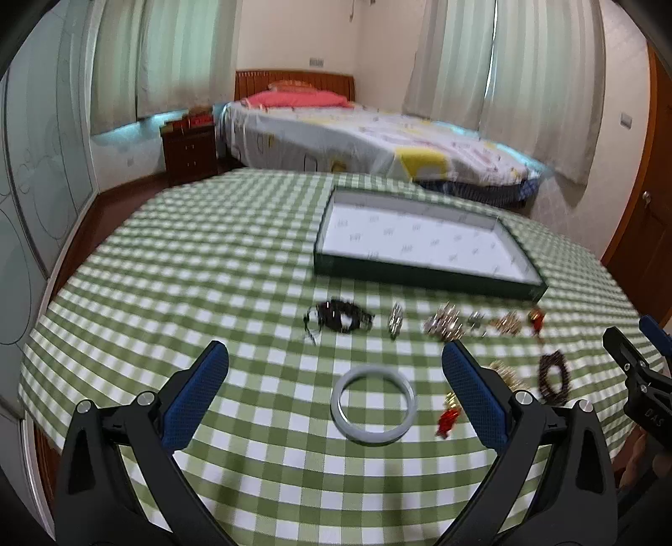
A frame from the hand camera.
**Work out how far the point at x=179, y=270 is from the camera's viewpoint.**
About 286 mm

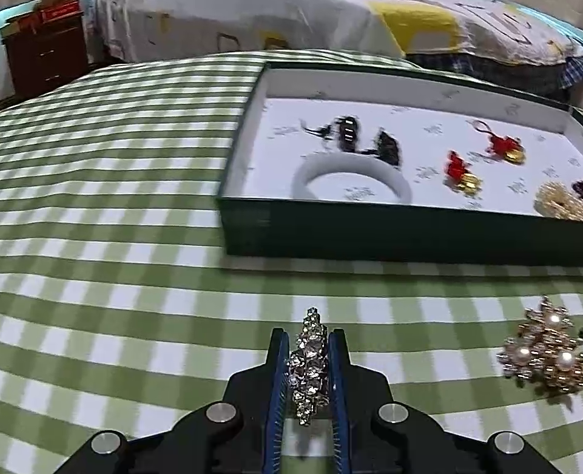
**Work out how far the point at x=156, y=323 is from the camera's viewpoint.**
About 150 mm

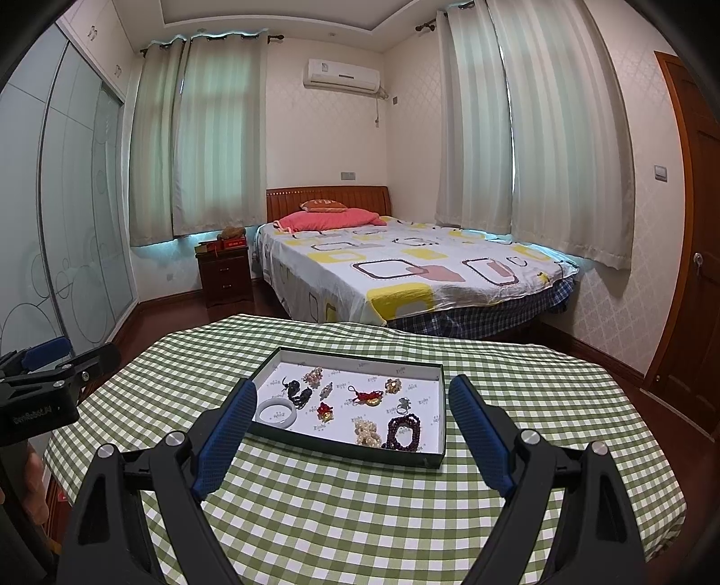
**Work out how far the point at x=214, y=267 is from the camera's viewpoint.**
About 2083 mm

